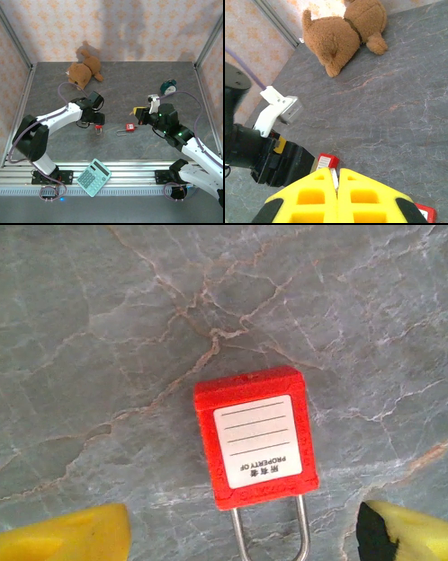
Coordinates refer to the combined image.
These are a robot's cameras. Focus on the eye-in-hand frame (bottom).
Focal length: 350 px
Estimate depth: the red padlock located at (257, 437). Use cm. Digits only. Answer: 12.3
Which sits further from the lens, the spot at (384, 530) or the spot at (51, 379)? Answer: spot at (51, 379)
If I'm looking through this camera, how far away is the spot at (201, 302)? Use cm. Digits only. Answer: 13.2
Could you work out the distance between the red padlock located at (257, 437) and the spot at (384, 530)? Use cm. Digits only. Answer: 5.7
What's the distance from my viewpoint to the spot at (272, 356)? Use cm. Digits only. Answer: 13.8
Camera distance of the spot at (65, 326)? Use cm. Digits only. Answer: 13.0
